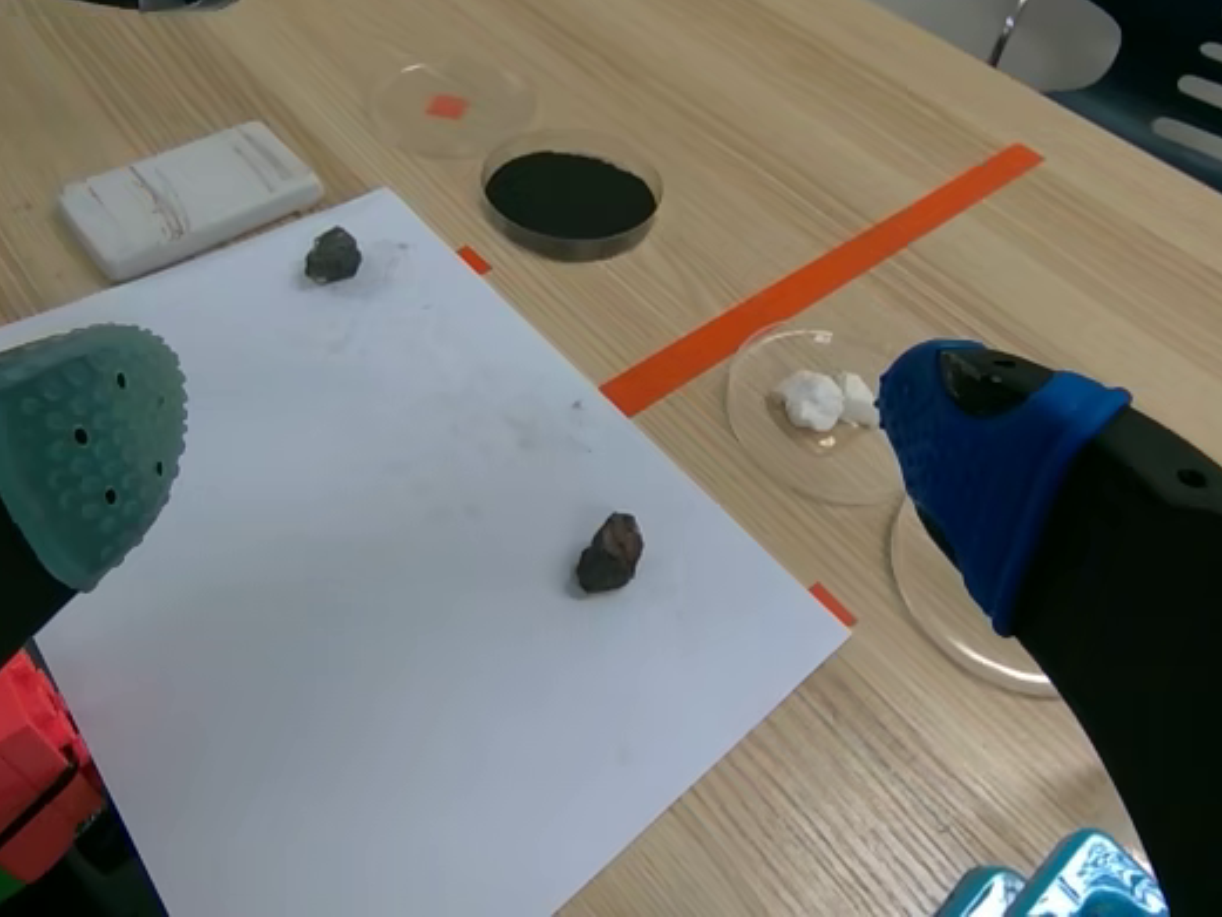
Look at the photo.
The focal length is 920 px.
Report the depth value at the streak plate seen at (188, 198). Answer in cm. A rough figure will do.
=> about 42cm
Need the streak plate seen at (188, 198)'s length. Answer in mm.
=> about 104mm
